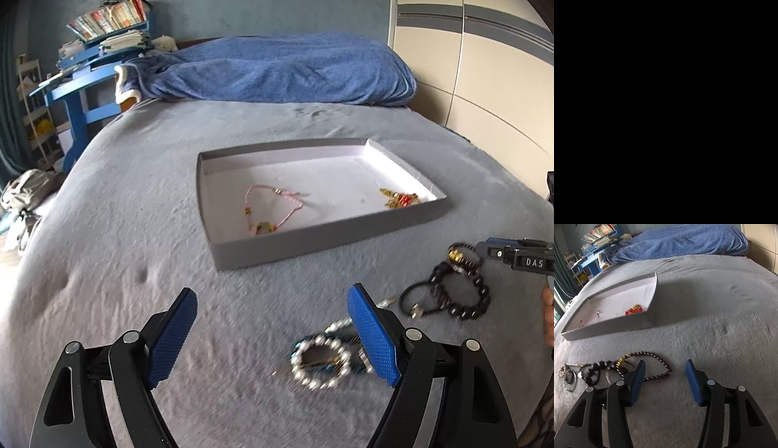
How much greater is the camera distance to the surface at (x=159, y=82) than to the grey tray located at (x=329, y=237)?
A. 31.8 centimeters B. 51.6 centimeters C. 83.9 centimeters D. 19.6 centimeters
B

The surface at (x=217, y=117): how much farther than the surface at (x=186, y=389)?
A. 46.2 centimeters B. 88.2 centimeters C. 168.5 centimeters
A

distance camera the surface at (x=318, y=66)
A. 86.6 centimeters B. 45.4 centimeters C. 23.8 centimeters D. 165.0 centimeters
A

Is it the surface at (x=385, y=386) or the grey bed located at (x=124, y=244) that's farther from the camera?
A. the grey bed located at (x=124, y=244) B. the surface at (x=385, y=386)
A

How far away does the surface at (x=215, y=158) sit from the point where this was shot?
A. 20.8 centimeters B. 31.4 centimeters
B

How far off is the surface at (x=127, y=76) from whoever took this picture?
A. 30.3 centimeters B. 63.6 centimeters
B

Estimate the distance that separates the grey tray located at (x=329, y=237) and the grey bed located at (x=124, y=244).
A. 21.4 centimeters B. 12.0 centimeters
A

